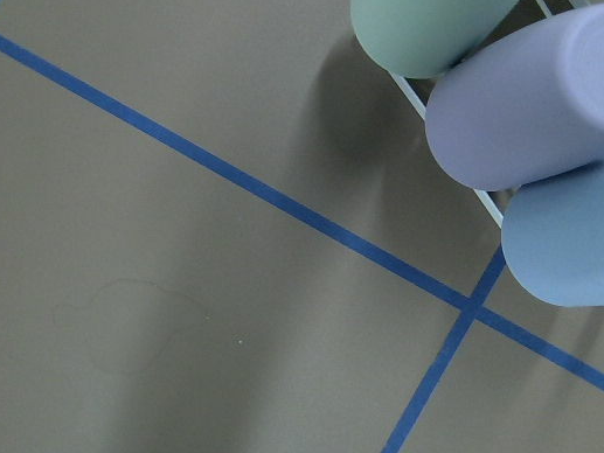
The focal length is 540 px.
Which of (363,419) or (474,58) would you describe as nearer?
(474,58)

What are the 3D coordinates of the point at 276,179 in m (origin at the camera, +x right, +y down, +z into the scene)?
(-0.018, -0.032, 0.371)

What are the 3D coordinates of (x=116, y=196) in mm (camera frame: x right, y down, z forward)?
(-129, -21, 371)

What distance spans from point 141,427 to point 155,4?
294 millimetres

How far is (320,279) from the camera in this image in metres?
0.368

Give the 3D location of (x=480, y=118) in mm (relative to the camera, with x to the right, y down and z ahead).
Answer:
(84, -51, 257)

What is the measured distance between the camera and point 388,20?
282mm

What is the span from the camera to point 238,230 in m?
0.369

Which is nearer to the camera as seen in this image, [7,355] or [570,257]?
[570,257]

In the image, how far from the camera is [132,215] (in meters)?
0.370

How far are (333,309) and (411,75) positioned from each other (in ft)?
0.521

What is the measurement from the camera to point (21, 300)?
0.368 m

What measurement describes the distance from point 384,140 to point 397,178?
0.089 ft

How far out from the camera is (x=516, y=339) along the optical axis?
365 millimetres

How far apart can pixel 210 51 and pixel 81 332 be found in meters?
0.214

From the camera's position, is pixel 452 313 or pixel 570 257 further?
pixel 452 313

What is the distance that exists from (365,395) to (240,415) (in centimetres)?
8.6

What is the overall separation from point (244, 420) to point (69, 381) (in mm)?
124

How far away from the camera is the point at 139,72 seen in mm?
375

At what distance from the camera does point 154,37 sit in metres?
0.376

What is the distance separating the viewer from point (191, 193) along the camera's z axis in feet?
1.217
